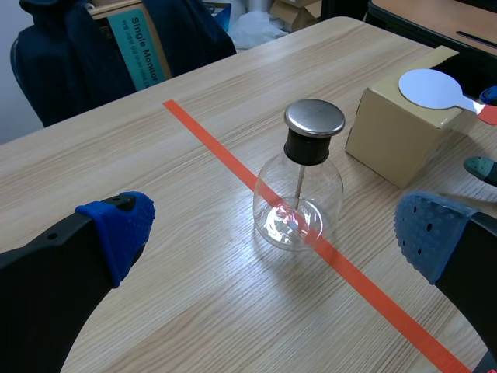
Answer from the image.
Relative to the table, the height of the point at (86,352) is 0.000 m.
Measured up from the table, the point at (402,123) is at 0.084 m.
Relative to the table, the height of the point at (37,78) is 0.028 m.
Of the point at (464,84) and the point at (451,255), the point at (464,84) is lower.
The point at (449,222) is 0.236 m above the table.
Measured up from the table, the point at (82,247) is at 0.235 m.
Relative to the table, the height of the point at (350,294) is 0.000 m.
